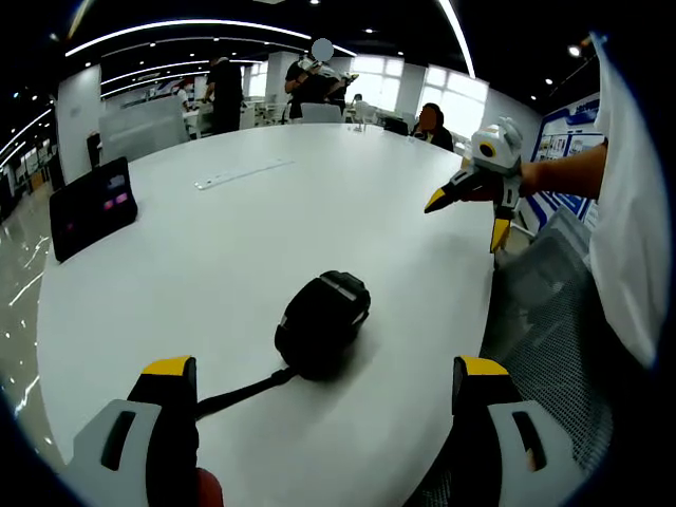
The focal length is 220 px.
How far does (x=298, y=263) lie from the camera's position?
297 millimetres

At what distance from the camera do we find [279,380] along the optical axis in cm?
17.2

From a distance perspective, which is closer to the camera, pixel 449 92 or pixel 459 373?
pixel 459 373

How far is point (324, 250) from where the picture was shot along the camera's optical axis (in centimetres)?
32.4

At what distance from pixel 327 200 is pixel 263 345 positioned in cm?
32.5

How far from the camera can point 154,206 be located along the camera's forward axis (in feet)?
1.165

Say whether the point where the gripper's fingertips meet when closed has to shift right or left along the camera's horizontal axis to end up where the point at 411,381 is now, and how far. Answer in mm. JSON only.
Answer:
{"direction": "right", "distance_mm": 75}

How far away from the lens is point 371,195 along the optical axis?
1.640ft

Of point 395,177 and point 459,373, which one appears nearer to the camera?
point 459,373

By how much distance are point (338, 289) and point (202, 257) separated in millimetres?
221

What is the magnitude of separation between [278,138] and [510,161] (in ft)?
2.863

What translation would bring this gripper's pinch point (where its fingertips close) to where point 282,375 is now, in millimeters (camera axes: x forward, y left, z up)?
(60, 48, -45)

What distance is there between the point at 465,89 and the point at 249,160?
18.832ft

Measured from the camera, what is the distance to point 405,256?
343 mm

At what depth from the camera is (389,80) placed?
168.54 inches

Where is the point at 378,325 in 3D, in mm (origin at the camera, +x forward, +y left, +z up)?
(240, -51, -76)

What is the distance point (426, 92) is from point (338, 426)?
6.181 metres

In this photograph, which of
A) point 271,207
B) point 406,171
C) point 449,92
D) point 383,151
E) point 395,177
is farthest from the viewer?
point 449,92

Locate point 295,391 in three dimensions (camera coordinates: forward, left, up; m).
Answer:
(0.173, 0.034, -0.119)

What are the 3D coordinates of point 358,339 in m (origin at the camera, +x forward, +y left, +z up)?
(0.223, -0.026, -0.086)

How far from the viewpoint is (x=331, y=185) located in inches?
20.04

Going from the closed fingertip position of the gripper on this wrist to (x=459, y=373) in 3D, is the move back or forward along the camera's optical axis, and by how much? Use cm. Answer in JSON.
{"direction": "back", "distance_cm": 3.1}

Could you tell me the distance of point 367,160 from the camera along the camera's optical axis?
2.436ft

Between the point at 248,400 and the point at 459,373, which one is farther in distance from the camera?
the point at 248,400

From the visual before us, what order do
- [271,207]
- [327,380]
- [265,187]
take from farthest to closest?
[265,187] > [271,207] > [327,380]

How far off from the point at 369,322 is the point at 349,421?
0.372 feet

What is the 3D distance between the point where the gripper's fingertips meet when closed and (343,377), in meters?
0.093
